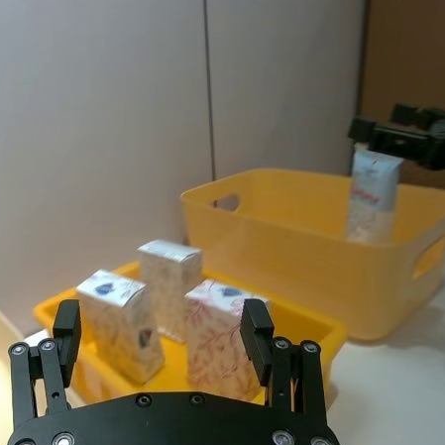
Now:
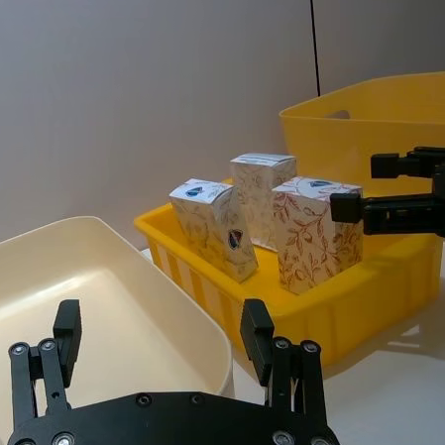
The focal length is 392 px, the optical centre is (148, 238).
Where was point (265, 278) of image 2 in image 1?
[171, 372]
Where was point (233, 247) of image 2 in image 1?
[142, 346]
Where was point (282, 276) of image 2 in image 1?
[191, 376]
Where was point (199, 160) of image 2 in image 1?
[102, 237]
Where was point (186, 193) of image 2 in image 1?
[96, 290]
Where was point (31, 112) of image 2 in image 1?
out of view
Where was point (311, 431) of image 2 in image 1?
on the gripper
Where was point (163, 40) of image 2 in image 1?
[72, 117]
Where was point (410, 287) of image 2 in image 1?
hidden
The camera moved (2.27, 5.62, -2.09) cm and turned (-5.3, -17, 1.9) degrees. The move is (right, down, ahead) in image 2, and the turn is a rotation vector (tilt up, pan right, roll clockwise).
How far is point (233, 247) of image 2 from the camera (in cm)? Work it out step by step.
Match in image 1: (142, 346)
Lens distortion: small
Without the rotation = (142, 346) rotated by (5.3, 17, -1.9) degrees = (263, 309)
Parallax in y = 309 - 247 = 62 px
Pixels from centre = 309 - 238 = 71 px
Depth = (focal length × move down - pixels from centre × move ahead) / parallax = (392 × 5.62 - 71 × (-2.09)) / 62 = (2203.04 - (-148.39)) / 62 = 2351.43 / 62 = 37.9 cm
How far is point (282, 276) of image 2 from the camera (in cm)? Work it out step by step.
Match in image 1: (191, 376)
Lens distortion: small
Without the rotation = (191, 376) rotated by (5.3, 17, -1.9) degrees = (318, 342)
Parallax in y = 342 - 276 = 66 px
Pixels from centre = 342 - 238 = 104 px
Depth = (focal length × move down - pixels from centre × move ahead) / parallax = (392 × 5.62 - 104 × (-2.09)) / 66 = (2203.04 - (-217.36)) / 66 = 2420.4 / 66 = 36.7 cm
